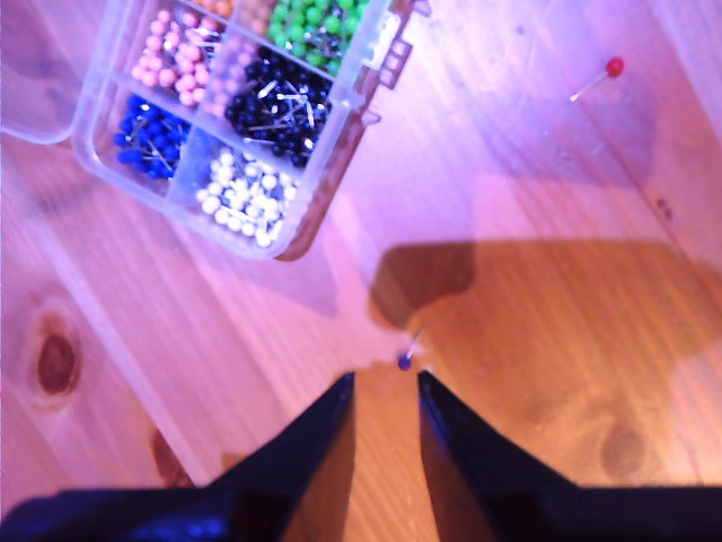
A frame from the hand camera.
delta depth pixel x=73, y=288 vs the red pin at x=615, y=67?
1: 49 mm
2: 29 mm
=> 1
The loose blue pin at x=405, y=361 or pixel x=70, y=478, which one's closer?
1: pixel x=70, y=478
2: the loose blue pin at x=405, y=361
=> 2
Where along the depth axis is pixel x=539, y=169, counting from the camera?
1: 14 mm
2: 30 mm
3: 131 mm
4: 63 mm
=> 3
What distance is pixel x=415, y=153 from the camera at?
1: 137 mm
2: 413 mm
3: 238 mm
=> 1
